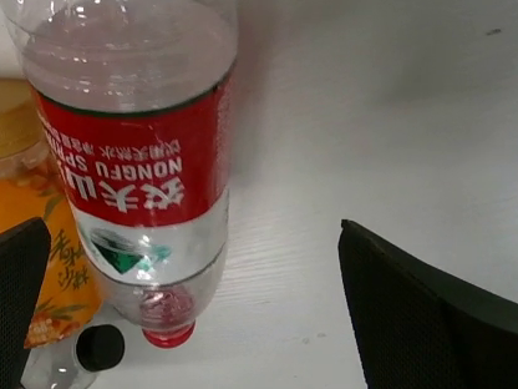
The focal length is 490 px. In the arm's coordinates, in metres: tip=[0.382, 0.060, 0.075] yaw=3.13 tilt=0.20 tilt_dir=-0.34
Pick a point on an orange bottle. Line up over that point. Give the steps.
Orange bottle: pixel (1, 182)
Going straight down, the gripper lands at: (201, 194)
Error right in the picture ≈ -0.085 m
Error up in the picture ≈ -0.026 m (measured parallel to the ground, though from here the point appears above the landing spot)
Picture right, in the arm's axes = (cos(yaw), sin(yaw)) = (cos(3.13), sin(3.13)) = (-1.000, 0.012)
Picture up, in the arm's axes = (-sin(yaw), cos(yaw)) = (-0.012, -1.000)
Move = error right × picture right + error up × picture up = -0.085 × (-1.000, 0.012) + (-0.026) × (-0.012, -1.000) = (0.085, 0.025) m
Target = tip + move = (0.382, 0.060) + (0.085, 0.025) = (0.467, 0.085) m
Distance to move = √(0.085² + 0.025²) = 0.089 m
Already lined up (within 0.02 m)? 0.089 ≥ 0.02, so no
